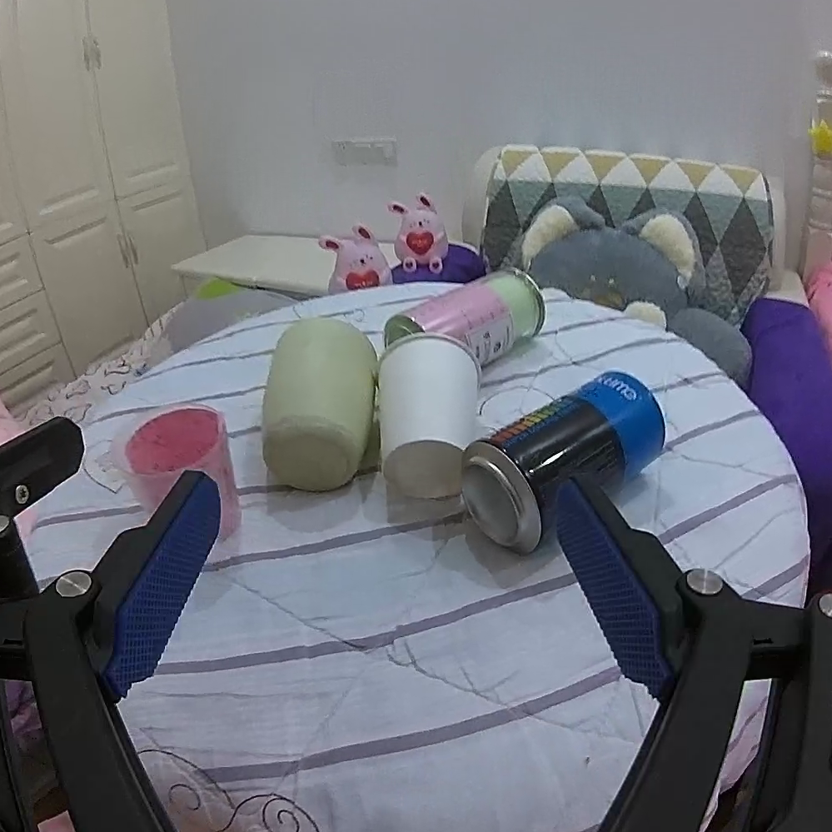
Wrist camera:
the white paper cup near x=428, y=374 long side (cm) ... 10.6
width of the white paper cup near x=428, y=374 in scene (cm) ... 5.8
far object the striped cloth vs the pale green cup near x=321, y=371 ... pale green cup
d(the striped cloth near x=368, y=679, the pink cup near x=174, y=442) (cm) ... 16.9
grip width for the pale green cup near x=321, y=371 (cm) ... 6.9
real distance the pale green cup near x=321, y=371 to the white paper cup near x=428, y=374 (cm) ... 6.8
